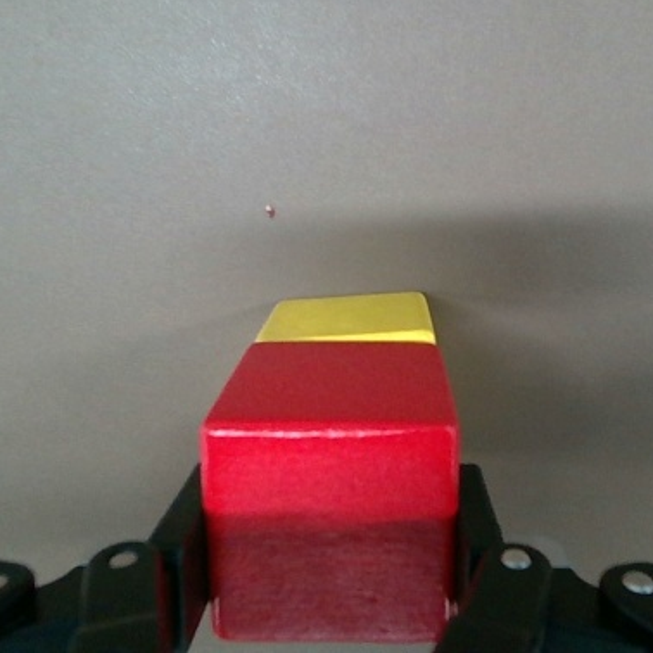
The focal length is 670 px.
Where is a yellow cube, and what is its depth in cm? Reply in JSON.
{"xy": [348, 320], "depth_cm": 19.3}
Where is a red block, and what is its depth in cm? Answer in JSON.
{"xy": [327, 489], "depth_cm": 12.9}
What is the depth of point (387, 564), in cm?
13.2
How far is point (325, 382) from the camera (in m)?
0.146
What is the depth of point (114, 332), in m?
0.222
